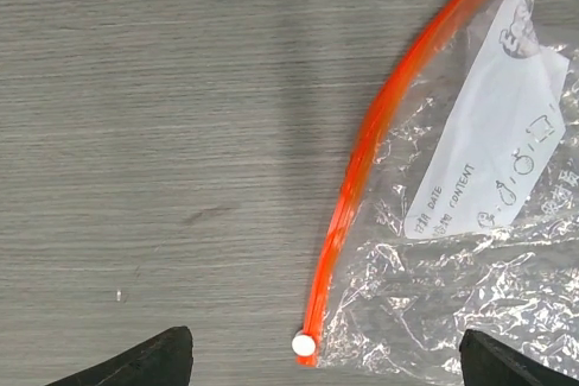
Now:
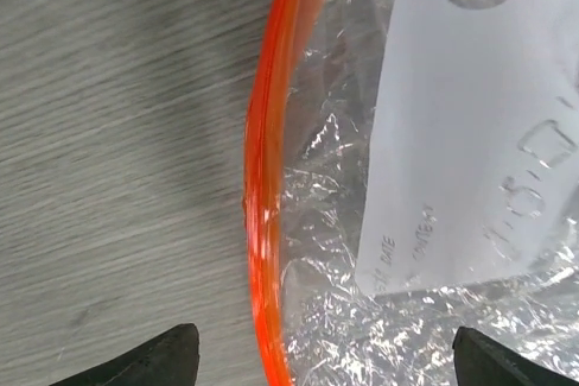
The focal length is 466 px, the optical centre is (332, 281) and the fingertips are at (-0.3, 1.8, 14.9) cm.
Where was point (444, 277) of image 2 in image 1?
[463, 222]
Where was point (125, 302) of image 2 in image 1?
[231, 214]
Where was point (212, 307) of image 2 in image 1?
[290, 236]
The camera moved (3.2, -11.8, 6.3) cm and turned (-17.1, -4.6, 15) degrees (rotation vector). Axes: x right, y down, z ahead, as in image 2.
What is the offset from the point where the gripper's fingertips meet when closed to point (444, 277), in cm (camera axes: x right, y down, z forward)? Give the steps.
Same point in image 1: (463, 222)
Lens distortion: small
With the camera's turn undone = (463, 222) rotated by (17.1, 4.6, -15) degrees = (478, 25)
Disparity in y = 25 - 277 = -252 px
Pixels from centre = 25 - 281 = -256 px
Depth = (focal length * move down - pixels from centre * move ahead) / disparity = (466 * (-11.8) - (-256) * 6.3) / (-252) = (-5498.8 - (-1612.8)) / (-252) = -3886 / (-252) = 15.4 cm
Right of the camera = (x - centre x) * depth / focal length = (444 - 332) * 15.4 / 466 = 3.7 cm
Down from the camera = (y - centre y) * depth / focal length = (277 - 281) * 15.4 / 466 = -0.1 cm
Offset = (right, down, depth) - fingertips = (3.7, -0.1, 15.4) - (-0.3, 1.8, 14.9) = (4.0, -1.9, 0.5) cm
Between the fingers? no
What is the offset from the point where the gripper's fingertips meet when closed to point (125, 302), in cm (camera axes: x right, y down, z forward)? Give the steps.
Same point in image 1: (231, 214)
Lens distortion: small
With the camera's turn undone = (231, 214) rotated by (17.1, 4.6, -15) degrees = (229, 92)
Disparity in y = 92 - 302 = -210 px
Pixels from centre = 92 - 281 = -189 px
Depth = (focal length * move down - pixels from centre * move ahead) / disparity = (466 * (-11.8) - (-189) * 6.3) / (-210) = (-5498.8 - (-1190.7)) / (-210) = -4308.1 / (-210) = 20.5 cm
Right of the camera = (x - centre x) * depth / focal length = (125 - 332) * 20.5 / 466 = -9.1 cm
Down from the camera = (y - centre y) * depth / focal length = (302 - 281) * 20.5 / 466 = 0.9 cm
Offset = (right, down, depth) - fingertips = (-9.1, 0.9, 20.5) - (-0.3, 1.8, 14.9) = (-8.8, -0.9, 5.6) cm
Between the fingers? no
